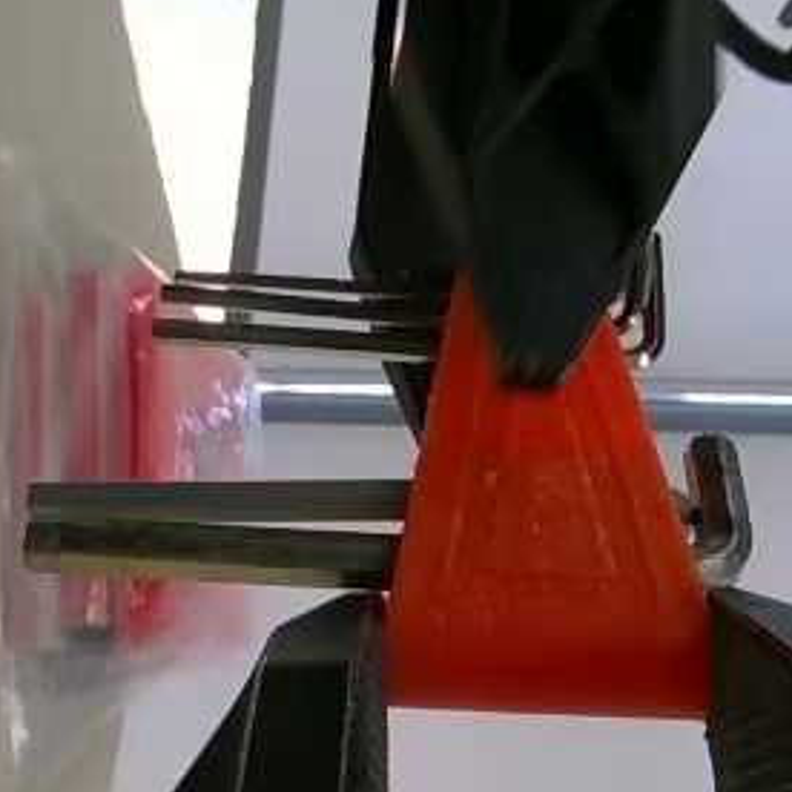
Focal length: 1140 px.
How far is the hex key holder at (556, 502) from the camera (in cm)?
9.9
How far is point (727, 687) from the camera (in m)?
0.09
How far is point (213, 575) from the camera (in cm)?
10.7
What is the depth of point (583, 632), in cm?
9.4
